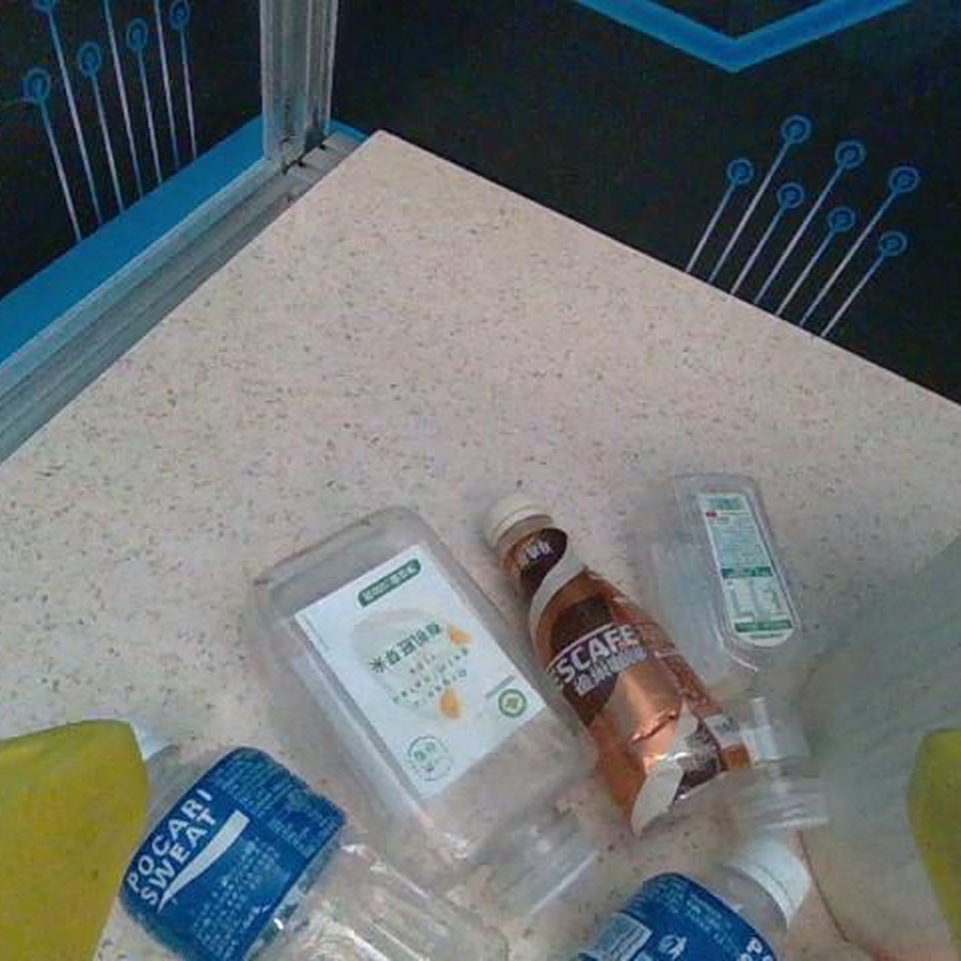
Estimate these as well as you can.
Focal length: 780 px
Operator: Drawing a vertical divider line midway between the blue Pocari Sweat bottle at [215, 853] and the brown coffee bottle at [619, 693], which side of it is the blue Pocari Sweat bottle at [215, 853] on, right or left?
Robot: Left.
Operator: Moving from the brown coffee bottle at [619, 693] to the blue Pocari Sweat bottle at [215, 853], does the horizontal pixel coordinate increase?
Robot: No.
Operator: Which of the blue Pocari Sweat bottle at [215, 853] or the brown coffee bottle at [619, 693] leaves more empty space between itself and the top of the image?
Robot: The blue Pocari Sweat bottle.
